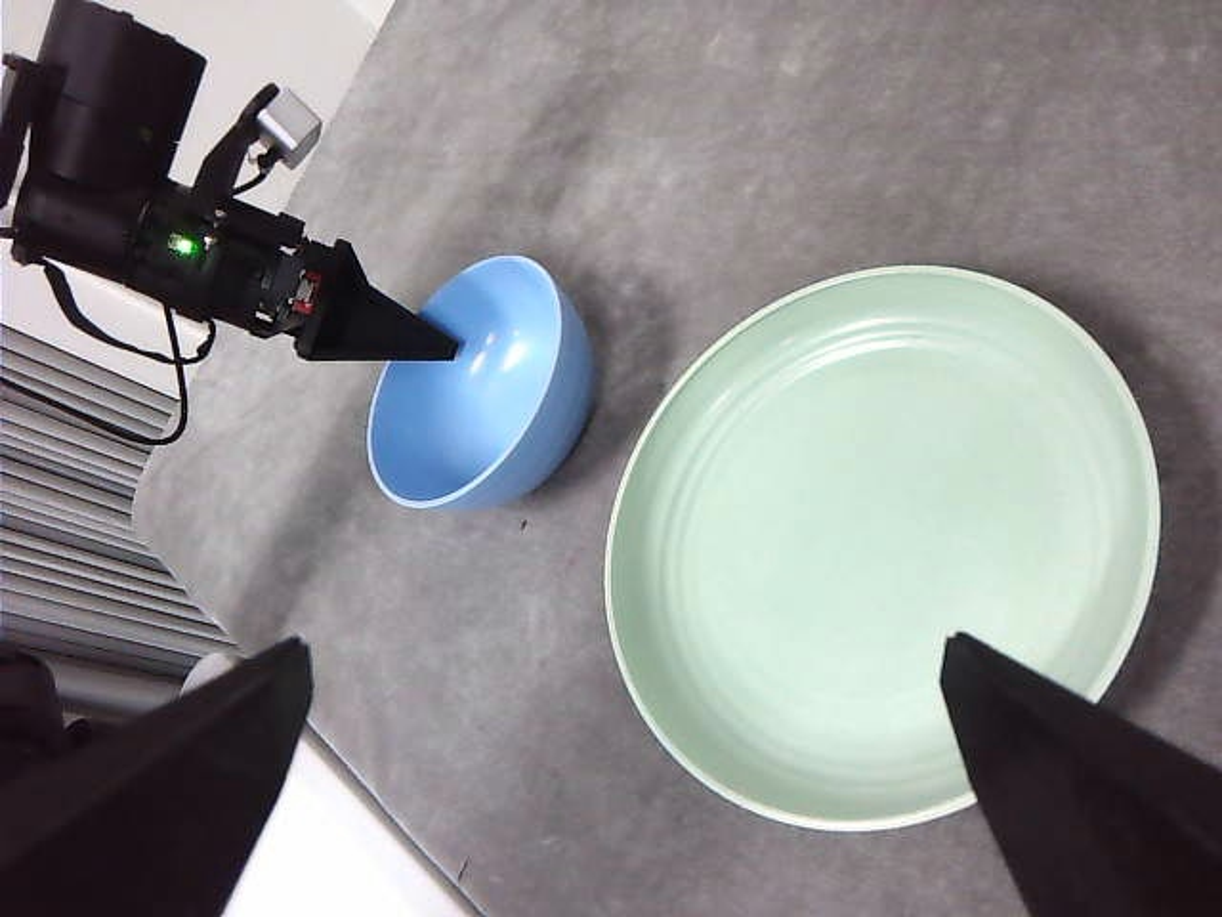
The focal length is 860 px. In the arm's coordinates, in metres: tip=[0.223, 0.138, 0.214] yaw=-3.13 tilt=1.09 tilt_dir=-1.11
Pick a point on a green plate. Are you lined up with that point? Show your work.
Green plate: pixel (905, 459)
Where the gripper would land if lowered vertically: (1048, 835)
Error right in the picture ~ -0.016 m
Error up in the picture ~ 0.128 m
Picture right, in the arm's axes = (cos(yaw), sin(yaw)) = (cos(-3.13), sin(-3.13)) = (-1.000, -0.012)
Picture up, in the arm's axes = (-sin(yaw), cos(yaw)) = (0.012, -1.000)
Move = error right * picture right + error up * picture up = -0.016 * (-1.000, -0.012) + 0.128 * (0.012, -1.000) = (0.018, -0.128) m
New position = tip + move = (0.223, 0.138) + (0.018, -0.128) = (0.241, 0.010) m
Length of the move = sqrt(0.018**2 + (-0.128)**2) = 0.129 m
Lined up (within 0.02 m)? 0.129 >= 0.02, so no
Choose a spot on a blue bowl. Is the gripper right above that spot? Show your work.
Blue bowl: pixel (468, 430)
Where the gripper would land if lowered vertically: (1048, 835)
Error right in the picture ~ -0.244 m
Error up in the picture ~ 0.225 m
Picture right, in the arm's axes = (cos(yaw), sin(yaw)) = (cos(-3.13), sin(-3.13)) = (-1.000, -0.012)
Picture up, in the arm's axes = (-sin(yaw), cos(yaw)) = (0.012, -1.000)
Move = error right * picture right + error up * picture up = -0.244 * (-1.000, -0.012) + 0.225 * (0.012, -1.000) = (0.247, -0.222) m
New position = tip + move = (0.223, 0.138) + (0.247, -0.222) = (0.470, -0.084) m
Length of the move = sqrt(0.247**2 + (-0.222)**2) = 0.332 m
Lined up (within 0.02 m)? 0.332 >= 0.02, so no
